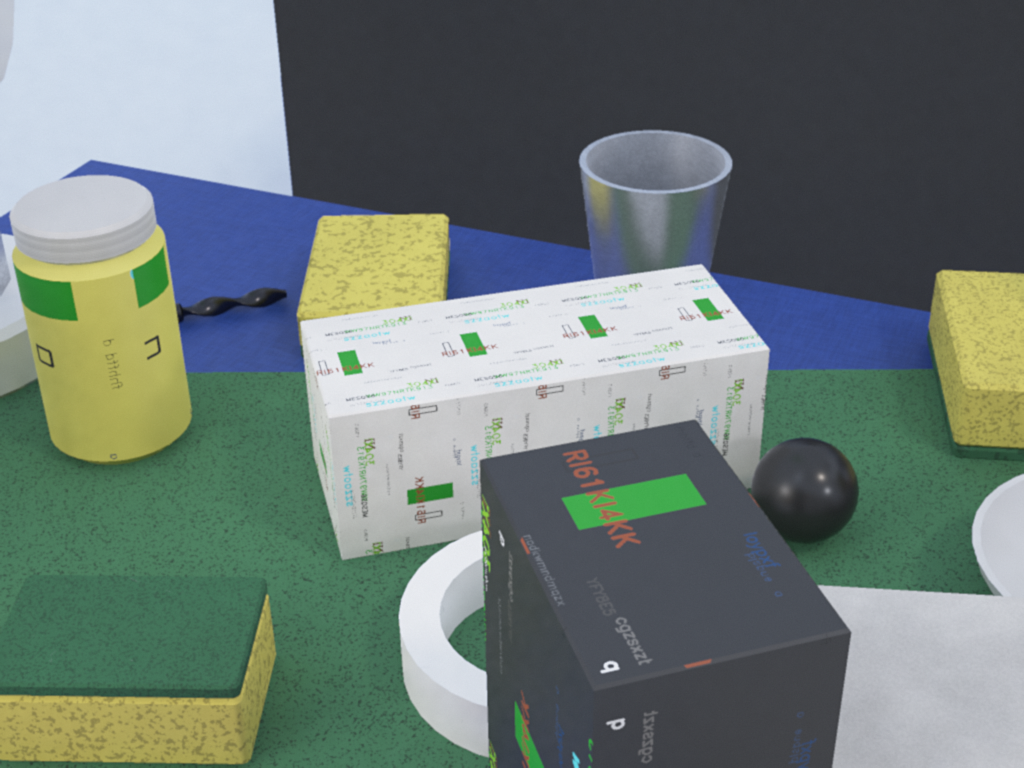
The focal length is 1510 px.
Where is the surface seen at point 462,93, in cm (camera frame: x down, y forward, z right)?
(-21.4, 111.0, -3.6)

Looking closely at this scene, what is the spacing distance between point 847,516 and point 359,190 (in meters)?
0.680

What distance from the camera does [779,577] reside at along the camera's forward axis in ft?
1.204

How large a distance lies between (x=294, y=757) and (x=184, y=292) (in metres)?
0.350

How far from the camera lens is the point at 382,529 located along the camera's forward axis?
1.985 feet

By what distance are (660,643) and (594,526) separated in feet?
0.150

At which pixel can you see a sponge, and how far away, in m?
(375, 265), 0.771 m

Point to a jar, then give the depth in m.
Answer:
[101, 318], 0.622 m

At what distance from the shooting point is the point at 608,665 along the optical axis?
342mm

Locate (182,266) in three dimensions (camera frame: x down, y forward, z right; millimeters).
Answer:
(-65, 829, -181)

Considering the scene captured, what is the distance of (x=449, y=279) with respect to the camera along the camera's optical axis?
2.665ft

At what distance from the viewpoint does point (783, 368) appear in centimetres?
73.2

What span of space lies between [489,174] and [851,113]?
279 mm

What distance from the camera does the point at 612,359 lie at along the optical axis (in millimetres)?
602

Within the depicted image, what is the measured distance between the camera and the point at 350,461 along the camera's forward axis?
1.915 ft

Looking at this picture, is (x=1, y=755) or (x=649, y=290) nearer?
(x=1, y=755)

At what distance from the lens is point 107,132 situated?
127.40 inches

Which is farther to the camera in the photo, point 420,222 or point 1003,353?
point 420,222
